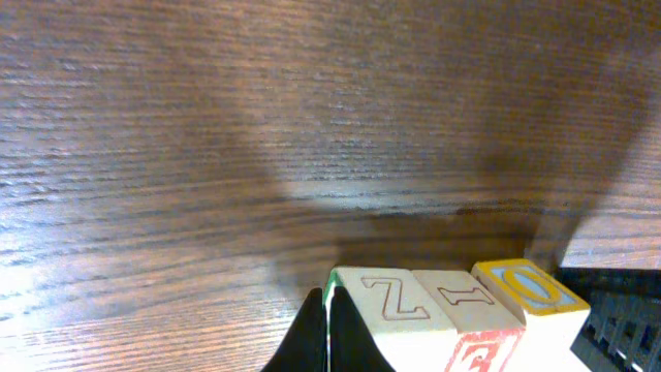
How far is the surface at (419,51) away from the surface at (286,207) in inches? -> ~2.3 inches
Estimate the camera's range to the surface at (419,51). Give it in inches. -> ~3.6 inches
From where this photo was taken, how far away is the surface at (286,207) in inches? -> ~3.8 inches
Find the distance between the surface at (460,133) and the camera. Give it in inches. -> ~4.2 inches
